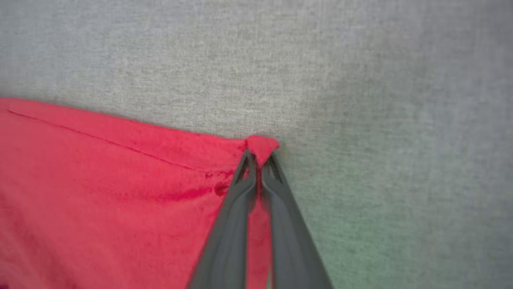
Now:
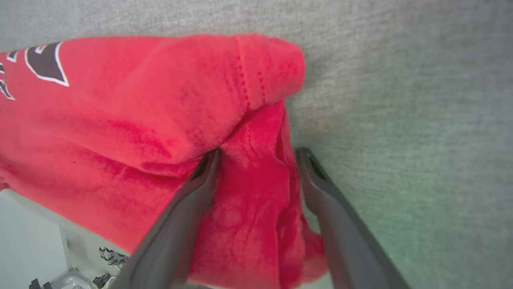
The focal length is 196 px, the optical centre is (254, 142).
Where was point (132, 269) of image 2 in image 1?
on the gripper
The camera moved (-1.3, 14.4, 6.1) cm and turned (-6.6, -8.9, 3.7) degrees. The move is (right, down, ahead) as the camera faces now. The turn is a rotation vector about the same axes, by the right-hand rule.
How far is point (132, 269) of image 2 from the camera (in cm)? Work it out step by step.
Match in image 1: it moves with the camera, so can't triangulate
Depth by eye ≈ 5.3 cm
